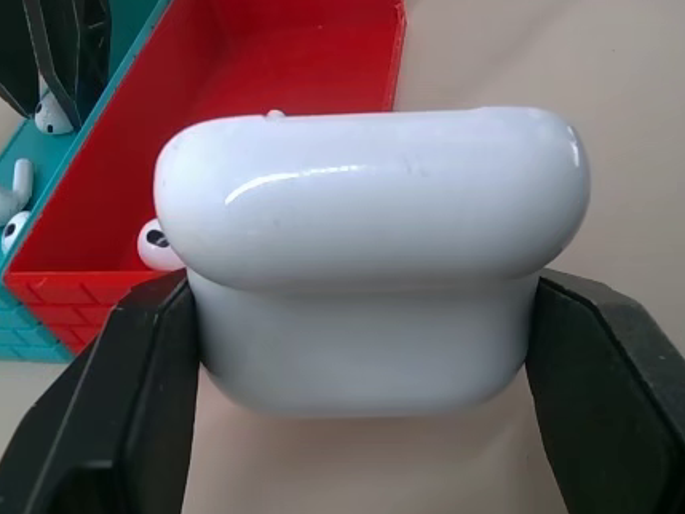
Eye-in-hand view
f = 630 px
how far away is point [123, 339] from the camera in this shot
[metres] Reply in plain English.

The camera sees point [123, 339] at a depth of 0.073 metres.

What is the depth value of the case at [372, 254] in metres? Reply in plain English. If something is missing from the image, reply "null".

The case at [372, 254] has a depth from the camera of 0.071 metres.

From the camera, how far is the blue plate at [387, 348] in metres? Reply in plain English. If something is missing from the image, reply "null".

null

